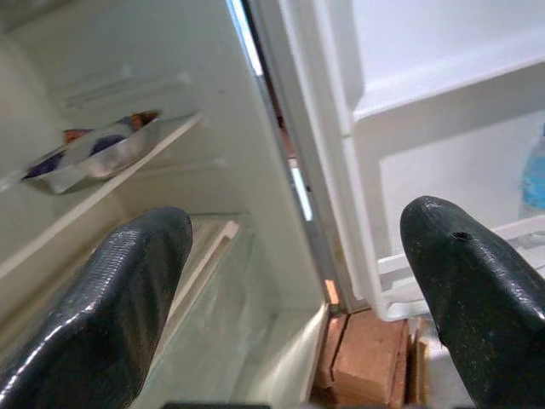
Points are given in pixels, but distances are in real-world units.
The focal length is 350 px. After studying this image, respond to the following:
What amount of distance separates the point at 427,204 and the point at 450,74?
1.145 feet

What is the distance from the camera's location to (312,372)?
21.96 inches

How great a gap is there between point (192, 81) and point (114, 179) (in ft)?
0.584

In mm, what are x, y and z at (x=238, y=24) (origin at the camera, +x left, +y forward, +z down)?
(42, 400, -210)

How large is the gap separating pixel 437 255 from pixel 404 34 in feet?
1.249

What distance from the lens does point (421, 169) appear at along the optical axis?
1.567ft

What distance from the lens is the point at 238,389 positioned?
0.527 metres

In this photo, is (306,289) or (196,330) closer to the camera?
(196,330)

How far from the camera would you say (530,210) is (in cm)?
49.6

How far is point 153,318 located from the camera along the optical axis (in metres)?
0.077

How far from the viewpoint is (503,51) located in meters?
0.368

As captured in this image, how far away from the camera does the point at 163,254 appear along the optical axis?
0.264ft

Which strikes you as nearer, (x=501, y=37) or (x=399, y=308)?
(x=501, y=37)

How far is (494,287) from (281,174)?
44.1 cm

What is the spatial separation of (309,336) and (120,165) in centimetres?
42.9

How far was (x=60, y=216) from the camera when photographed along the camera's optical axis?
0.323m

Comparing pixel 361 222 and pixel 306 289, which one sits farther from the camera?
pixel 306 289

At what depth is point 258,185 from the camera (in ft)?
1.731

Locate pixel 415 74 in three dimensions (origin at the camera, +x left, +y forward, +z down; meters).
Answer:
(-0.163, 0.394, -0.149)

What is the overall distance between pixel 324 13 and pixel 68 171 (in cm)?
27.9

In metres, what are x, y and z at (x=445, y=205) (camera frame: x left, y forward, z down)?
(-0.044, 0.088, 0.000)
